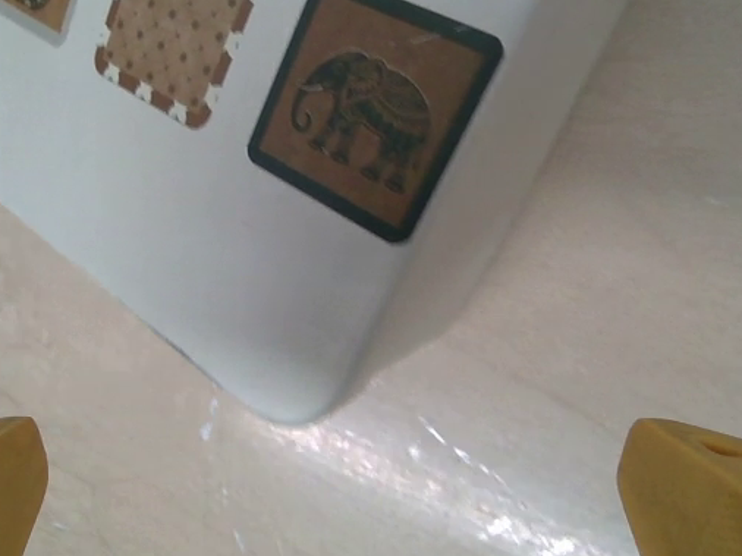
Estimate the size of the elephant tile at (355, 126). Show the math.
True span ≈ 3.8 cm
Edge pixels: (319, 199), (415, 6)
Span in the image = √((415 − 319)² + (199 − 6)²) = 216 px
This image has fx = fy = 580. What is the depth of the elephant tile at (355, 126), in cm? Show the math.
Depth = focal length × true span ÷ span in the image = 580 × 3.8 ÷ 216 = 10.2 cm
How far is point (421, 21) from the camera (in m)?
0.099
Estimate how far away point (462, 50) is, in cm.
9.6
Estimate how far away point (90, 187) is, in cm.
14.1
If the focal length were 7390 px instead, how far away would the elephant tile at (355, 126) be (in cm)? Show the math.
Depth = focal length × true span ÷ span in the image = 7390 × 3.8 ÷ 216 = 130.0 cm
